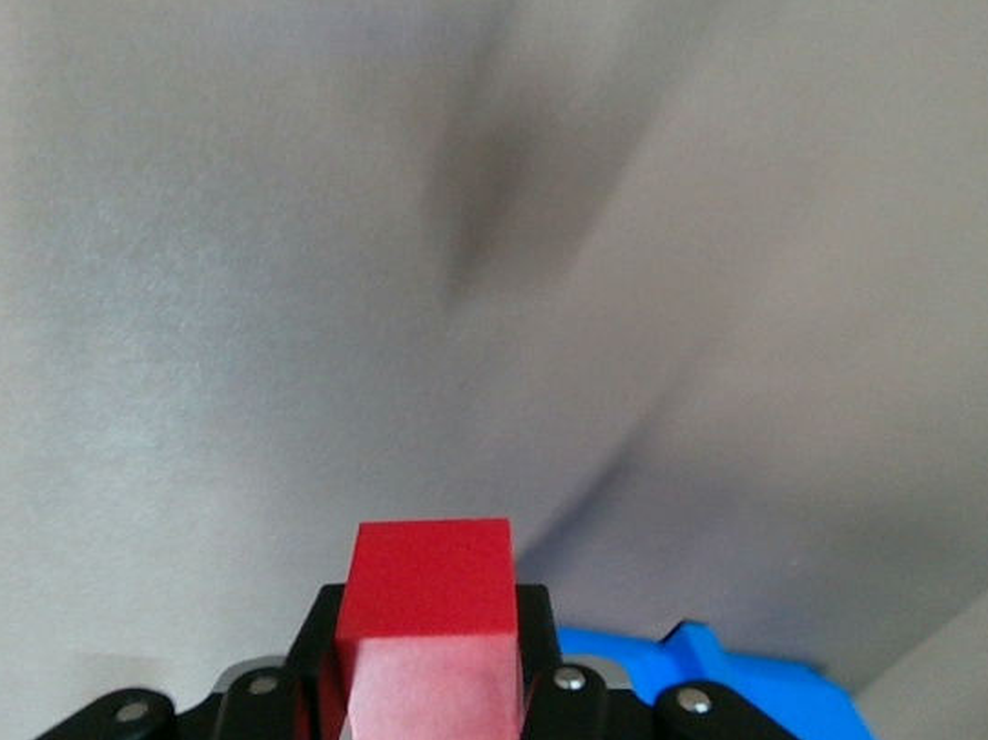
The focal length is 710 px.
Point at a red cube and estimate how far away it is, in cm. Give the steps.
Pixel: (429, 653)
Edge pixels: (336, 641), (516, 634)
Apparent span = √((516 - 336)² + (641 - 634)²) = 180 px
Physical span ≈ 3.3 cm
Distance = focal length × physical span / apparent span = 710 × 3.3 / 180 = 13.0 cm
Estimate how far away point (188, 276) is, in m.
0.203
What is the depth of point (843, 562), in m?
0.342
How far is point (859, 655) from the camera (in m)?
0.401
